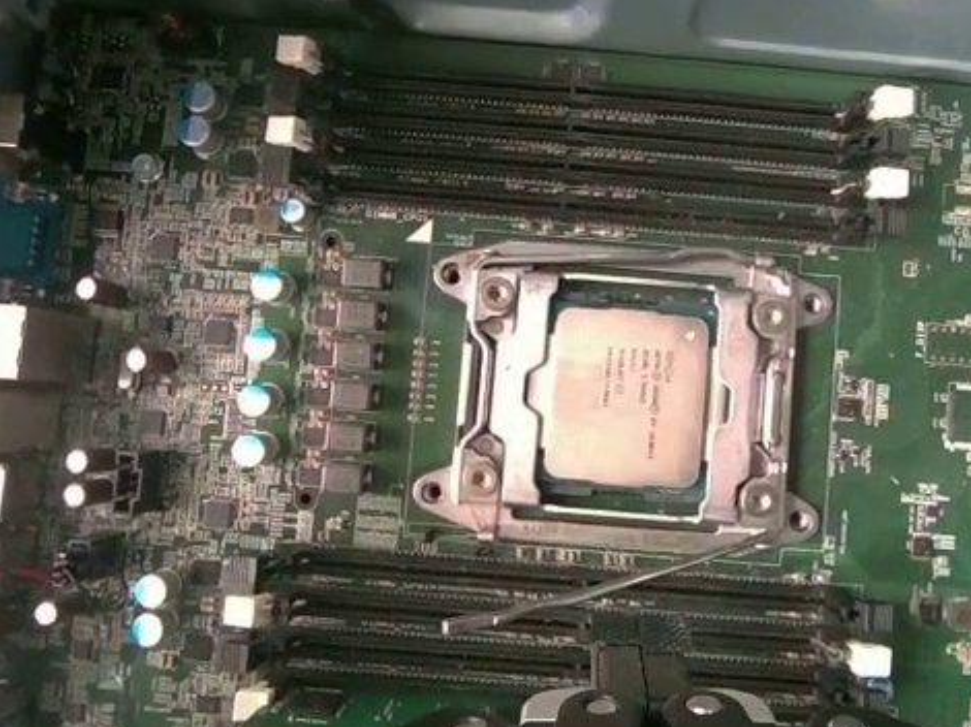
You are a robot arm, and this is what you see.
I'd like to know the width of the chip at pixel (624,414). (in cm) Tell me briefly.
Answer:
roughly 3.9 cm
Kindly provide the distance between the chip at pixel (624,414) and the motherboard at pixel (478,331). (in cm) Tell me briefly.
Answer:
I get 4.3 cm.
